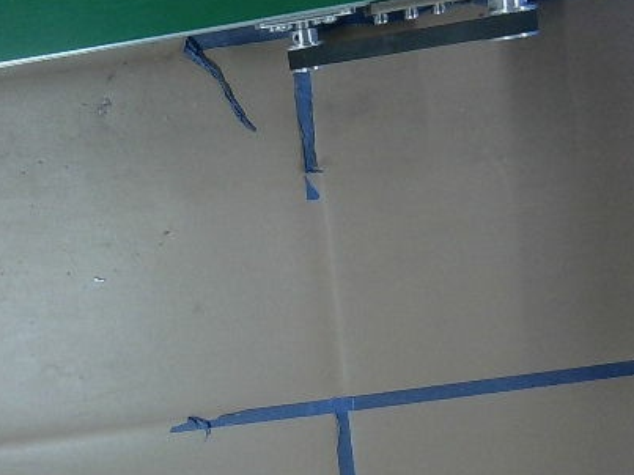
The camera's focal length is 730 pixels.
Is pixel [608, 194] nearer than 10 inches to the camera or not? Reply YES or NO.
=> NO
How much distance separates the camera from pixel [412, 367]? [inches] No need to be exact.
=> 19 inches
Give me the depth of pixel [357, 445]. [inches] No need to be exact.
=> 19 inches
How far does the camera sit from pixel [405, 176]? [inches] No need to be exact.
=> 18 inches
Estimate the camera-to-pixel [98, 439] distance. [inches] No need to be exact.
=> 19 inches
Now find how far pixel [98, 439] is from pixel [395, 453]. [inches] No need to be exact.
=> 8 inches
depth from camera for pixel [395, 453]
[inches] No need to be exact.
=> 19 inches
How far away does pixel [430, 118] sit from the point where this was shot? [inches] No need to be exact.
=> 17 inches
